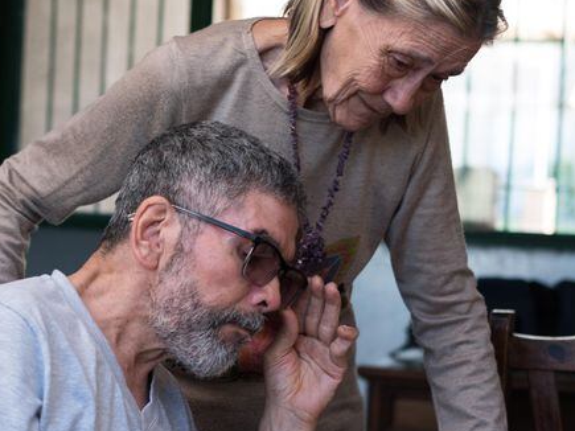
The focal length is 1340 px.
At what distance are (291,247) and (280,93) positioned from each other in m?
0.34

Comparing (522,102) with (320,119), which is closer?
(320,119)

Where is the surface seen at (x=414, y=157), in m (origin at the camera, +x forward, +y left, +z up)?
(1.94, -0.18, 0.08)

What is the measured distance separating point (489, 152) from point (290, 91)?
2.81 metres

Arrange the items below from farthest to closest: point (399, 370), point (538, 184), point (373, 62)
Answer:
point (538, 184)
point (399, 370)
point (373, 62)

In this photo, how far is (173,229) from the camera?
1.51 meters

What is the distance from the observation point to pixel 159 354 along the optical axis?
5.08 feet

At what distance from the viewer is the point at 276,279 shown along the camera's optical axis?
5.12 feet

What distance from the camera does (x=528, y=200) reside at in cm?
453

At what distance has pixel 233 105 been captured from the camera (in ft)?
6.06

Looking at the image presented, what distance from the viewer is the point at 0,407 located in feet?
4.18

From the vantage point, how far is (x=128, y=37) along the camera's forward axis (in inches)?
188

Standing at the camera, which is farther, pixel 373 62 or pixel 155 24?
pixel 155 24

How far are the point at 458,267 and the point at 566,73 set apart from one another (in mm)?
2708

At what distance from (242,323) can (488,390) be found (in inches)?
20.0

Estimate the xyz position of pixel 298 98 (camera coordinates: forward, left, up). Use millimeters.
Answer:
(1836, -14, 159)

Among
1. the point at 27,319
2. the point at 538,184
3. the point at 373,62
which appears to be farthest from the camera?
the point at 538,184

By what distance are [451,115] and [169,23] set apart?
40.7 inches

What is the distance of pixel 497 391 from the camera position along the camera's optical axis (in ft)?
6.30

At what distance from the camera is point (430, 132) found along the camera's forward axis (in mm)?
1953

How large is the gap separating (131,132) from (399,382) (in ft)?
7.00

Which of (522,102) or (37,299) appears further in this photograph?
(522,102)

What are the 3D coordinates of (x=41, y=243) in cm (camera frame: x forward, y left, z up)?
(475, 88, -10)
